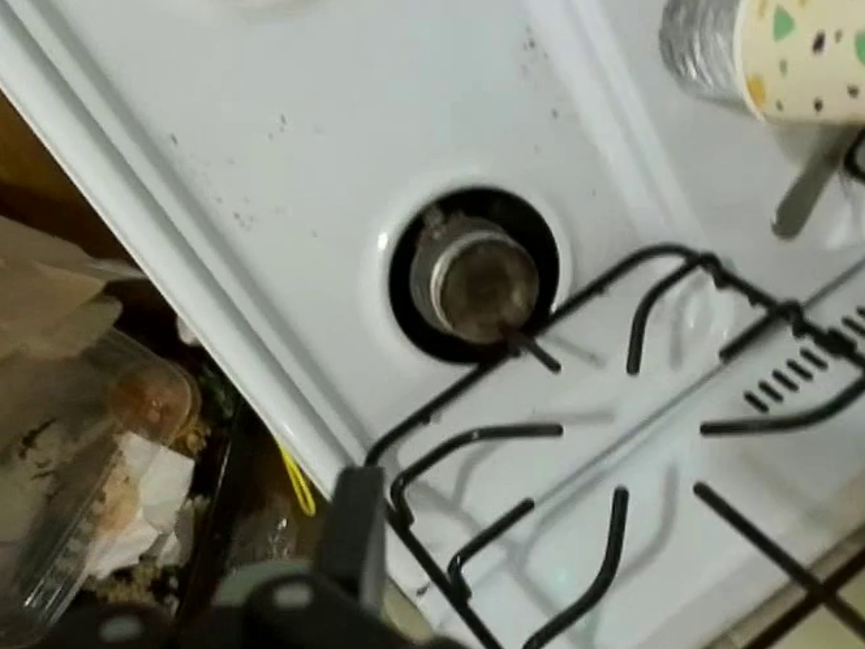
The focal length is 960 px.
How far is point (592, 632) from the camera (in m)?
0.498
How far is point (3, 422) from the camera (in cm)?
59.0
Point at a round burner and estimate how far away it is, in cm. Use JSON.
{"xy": [477, 262], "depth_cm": 51.7}
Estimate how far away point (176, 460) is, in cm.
66.8
